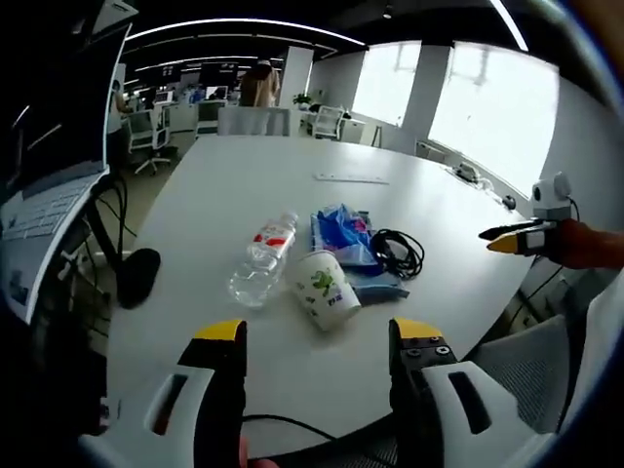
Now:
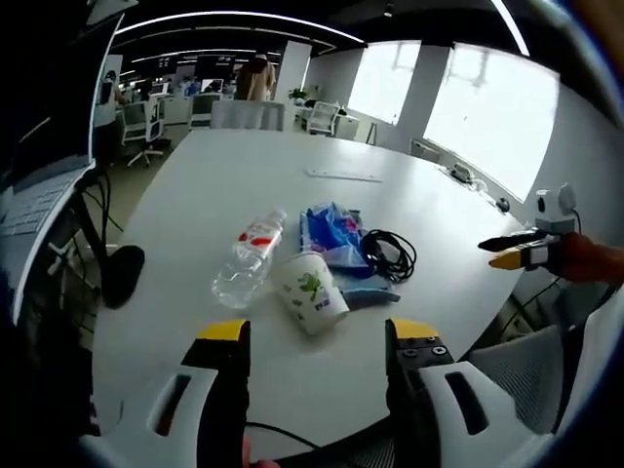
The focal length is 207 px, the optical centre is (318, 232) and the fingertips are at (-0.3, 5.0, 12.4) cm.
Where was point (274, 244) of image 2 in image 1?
[288, 245]
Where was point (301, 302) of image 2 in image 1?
[314, 299]
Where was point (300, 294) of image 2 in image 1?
[313, 292]
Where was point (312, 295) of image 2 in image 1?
[324, 292]
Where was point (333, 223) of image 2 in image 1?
[343, 224]
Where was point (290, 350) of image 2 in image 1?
[303, 346]
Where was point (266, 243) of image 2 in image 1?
[281, 243]
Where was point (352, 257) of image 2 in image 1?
[363, 256]
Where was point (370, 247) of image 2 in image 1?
[379, 246]
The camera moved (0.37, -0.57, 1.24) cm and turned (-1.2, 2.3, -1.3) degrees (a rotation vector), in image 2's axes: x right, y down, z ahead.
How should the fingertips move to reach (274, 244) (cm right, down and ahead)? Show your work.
Match in image 1: (288, 245)
Lens distortion: small
With the camera's turn undone = (288, 245) rotated by (1.2, -2.3, 1.3) degrees = (279, 240)
Shift in x = 279 − 274 = 5 px, too small to triangulate
Depth ≈ 26.2 cm
Right of the camera = (x − centre x) × depth / focal length = (274 − 318) × 26.2 / 207 = -5.6 cm
Down from the camera = (y − centre y) × depth / focal length = (244 − 232) × 26.2 / 207 = 1.5 cm
From the fingertips = (right, down, depth) − fingertips = (-5.6, 1.5, 26.2) − (-0.3, 5.0, 12.4) = (-5.3, -3.5, 13.8) cm
Is that point where the fingertips would close? no
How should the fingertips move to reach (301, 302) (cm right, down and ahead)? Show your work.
Match in image 1: (314, 299)
Lens distortion: small
With the camera's turn undone = (314, 299) rotated by (1.2, -2.3, 1.3) degrees = (304, 294)
Shift in y = 294 − 302 = -8 px, too small to triangulate
Depth ≈ 20.6 cm
Right of the camera ≈ -1.7 cm
Down from the camera ≈ 7.3 cm
From the fingertips = (right, down, depth) − fingertips = (-1.7, 7.3, 20.6) − (-0.3, 5.0, 12.4) = (-1.4, 2.3, 8.2) cm
Is that point where the fingertips would close? no
